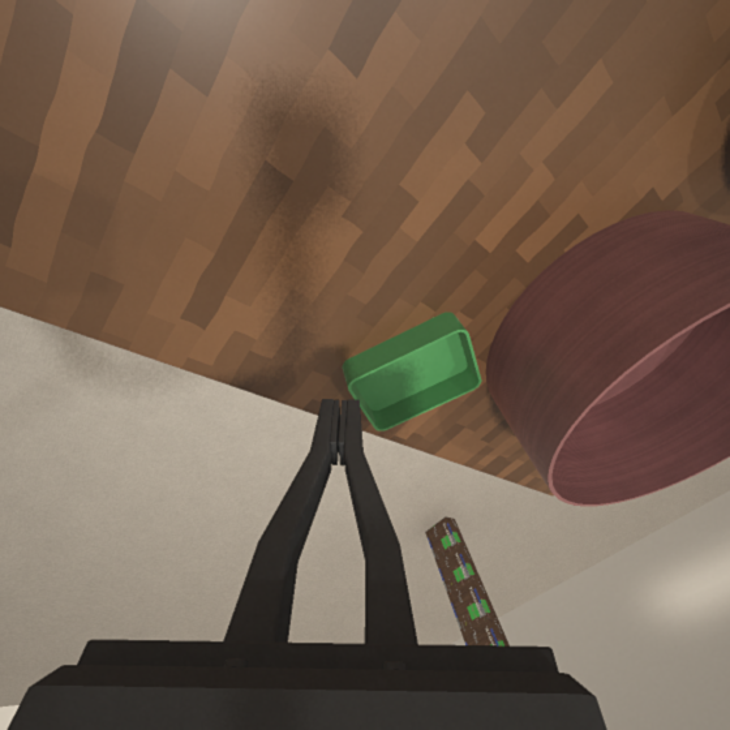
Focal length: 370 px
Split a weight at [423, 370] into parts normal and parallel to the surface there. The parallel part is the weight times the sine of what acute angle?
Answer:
0°
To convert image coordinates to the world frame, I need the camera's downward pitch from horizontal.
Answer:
48°
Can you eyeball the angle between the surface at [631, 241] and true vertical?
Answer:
3°
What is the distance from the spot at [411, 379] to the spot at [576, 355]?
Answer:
0.09 meters
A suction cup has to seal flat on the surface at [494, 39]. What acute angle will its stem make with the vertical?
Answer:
0°
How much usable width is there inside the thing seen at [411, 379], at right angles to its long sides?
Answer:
0.05 meters
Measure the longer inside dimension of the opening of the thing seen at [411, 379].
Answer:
0.07 meters
